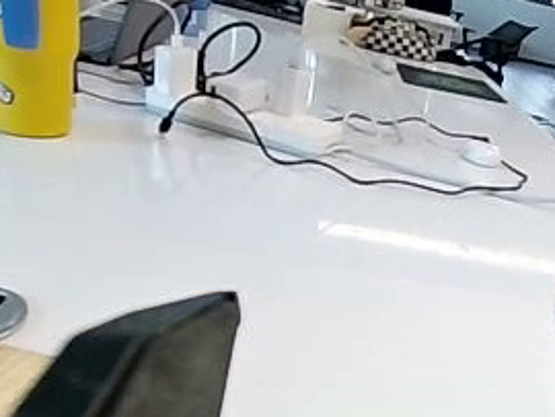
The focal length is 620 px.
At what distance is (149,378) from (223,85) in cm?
66.6

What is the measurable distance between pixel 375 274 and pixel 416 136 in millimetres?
496

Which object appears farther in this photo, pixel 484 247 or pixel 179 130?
pixel 179 130

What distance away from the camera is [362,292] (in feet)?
1.39

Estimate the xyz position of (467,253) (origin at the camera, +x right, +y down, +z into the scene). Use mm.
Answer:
(165, 38, 524)

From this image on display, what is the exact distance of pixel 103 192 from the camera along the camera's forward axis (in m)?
0.53

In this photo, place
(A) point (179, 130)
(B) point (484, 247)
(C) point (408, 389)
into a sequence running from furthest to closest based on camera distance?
(A) point (179, 130)
(B) point (484, 247)
(C) point (408, 389)

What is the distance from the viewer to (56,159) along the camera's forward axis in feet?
1.93

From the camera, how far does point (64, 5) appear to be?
0.60 m

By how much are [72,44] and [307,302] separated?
362 mm

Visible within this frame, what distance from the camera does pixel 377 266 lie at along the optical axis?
0.47 m

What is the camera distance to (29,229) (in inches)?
17.73

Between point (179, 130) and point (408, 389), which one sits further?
point (179, 130)

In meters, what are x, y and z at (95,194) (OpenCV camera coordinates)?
(-0.139, -0.009, 0.524)

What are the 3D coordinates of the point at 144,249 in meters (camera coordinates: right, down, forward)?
(-0.088, 0.029, 0.443)

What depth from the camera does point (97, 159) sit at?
1.987 feet

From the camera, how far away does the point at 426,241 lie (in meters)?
0.54

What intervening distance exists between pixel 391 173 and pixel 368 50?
3.783 feet

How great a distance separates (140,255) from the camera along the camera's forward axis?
1.427 ft

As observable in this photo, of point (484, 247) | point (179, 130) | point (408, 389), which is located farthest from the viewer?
point (179, 130)

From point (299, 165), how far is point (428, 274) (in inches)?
10.20

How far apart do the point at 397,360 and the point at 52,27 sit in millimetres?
427
